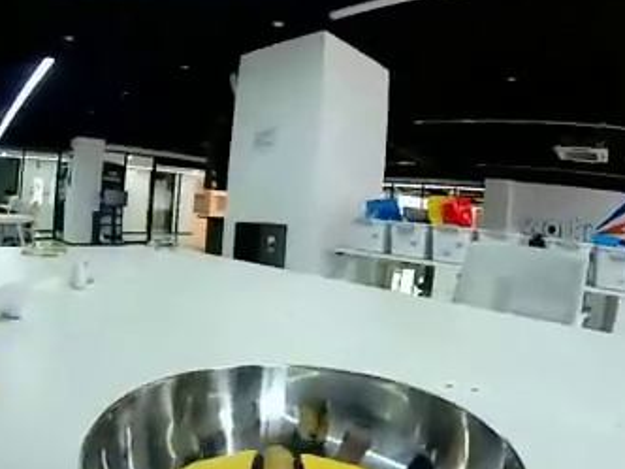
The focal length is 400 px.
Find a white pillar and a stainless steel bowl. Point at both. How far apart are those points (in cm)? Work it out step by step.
White pillar: pixel (311, 97), depth ≈ 288.6 cm
Stainless steel bowl: pixel (279, 411), depth ≈ 23.1 cm
Difference in the image plane ≈ 142.3 cm
Depth difference = 288.6 - 23.1 = 265.5 cm
Distance = √(difference in the image plane² + depth difference²) = √(142.3² + 265.5²) = 301.2 cm
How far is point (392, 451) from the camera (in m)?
0.191
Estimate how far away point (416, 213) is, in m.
2.597
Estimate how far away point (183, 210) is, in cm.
559.5
